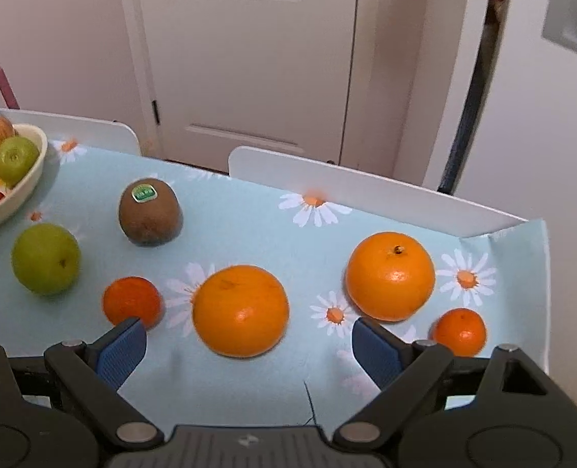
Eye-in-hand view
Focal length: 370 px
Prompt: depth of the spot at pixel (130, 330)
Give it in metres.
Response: 0.112

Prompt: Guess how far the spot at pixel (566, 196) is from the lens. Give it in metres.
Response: 0.317

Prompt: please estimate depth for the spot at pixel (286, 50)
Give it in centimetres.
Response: 110.6

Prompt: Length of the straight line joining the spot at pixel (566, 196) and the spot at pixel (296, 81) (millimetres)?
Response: 1008

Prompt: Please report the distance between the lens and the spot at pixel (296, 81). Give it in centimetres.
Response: 117.7

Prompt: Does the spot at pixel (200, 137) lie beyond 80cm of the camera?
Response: yes

